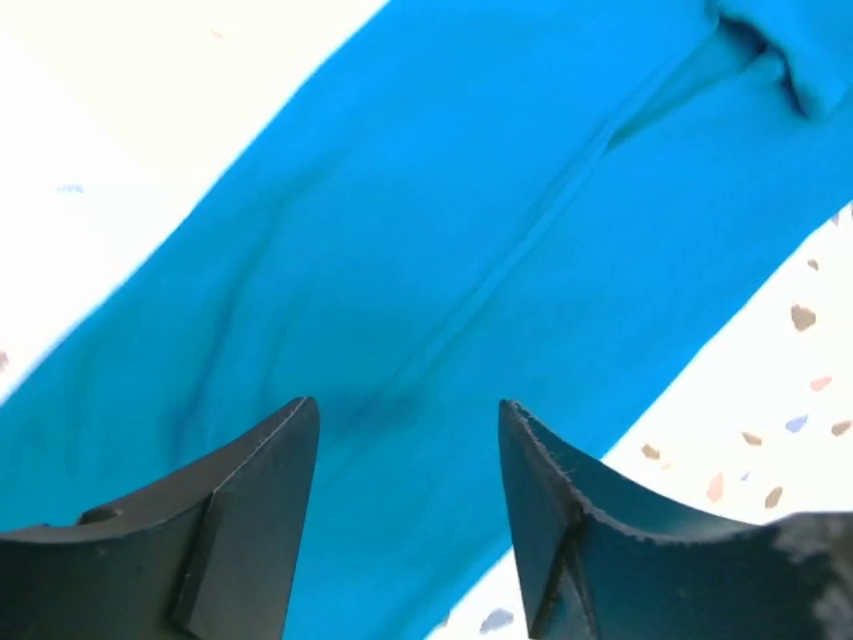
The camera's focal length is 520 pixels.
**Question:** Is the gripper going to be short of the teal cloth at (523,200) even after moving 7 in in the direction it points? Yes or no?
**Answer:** no

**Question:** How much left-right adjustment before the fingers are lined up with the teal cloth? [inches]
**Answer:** 1.8 in to the right

